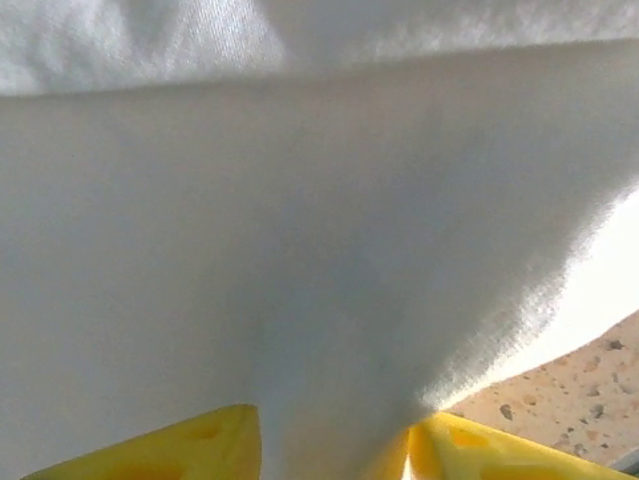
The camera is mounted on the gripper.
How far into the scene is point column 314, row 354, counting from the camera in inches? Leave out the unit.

4.0

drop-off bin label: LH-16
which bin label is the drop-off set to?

The drop-off bin label is LH-16.

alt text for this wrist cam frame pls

Close-up of pale fabric held at yellow gripper fingers, with a speckled surface at the lower right.

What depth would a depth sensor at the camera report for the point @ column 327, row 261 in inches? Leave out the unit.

3.8

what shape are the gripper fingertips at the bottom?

They're wedge-like, sloping outward with rounded corners.

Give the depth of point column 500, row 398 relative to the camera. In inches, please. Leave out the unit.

4.0

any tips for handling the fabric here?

Grip gently and avoid snagging it.

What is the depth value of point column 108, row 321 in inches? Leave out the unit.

4.2

